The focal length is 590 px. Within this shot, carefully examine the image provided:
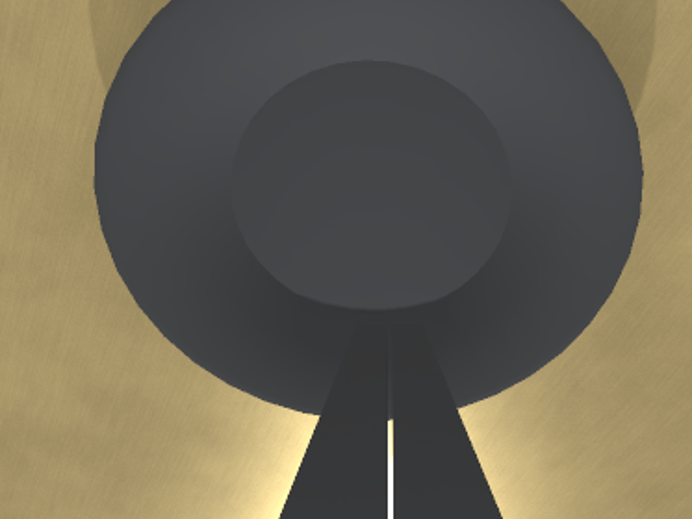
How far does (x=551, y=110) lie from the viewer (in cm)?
15.1

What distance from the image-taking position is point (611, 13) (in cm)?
14.8

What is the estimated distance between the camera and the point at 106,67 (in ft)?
0.548

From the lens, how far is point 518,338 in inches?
7.42

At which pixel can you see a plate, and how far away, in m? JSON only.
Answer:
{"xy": [368, 164], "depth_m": 0.172}

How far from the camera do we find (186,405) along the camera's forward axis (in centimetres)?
23.3

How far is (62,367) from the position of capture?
227 millimetres

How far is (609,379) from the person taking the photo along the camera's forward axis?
0.702 ft
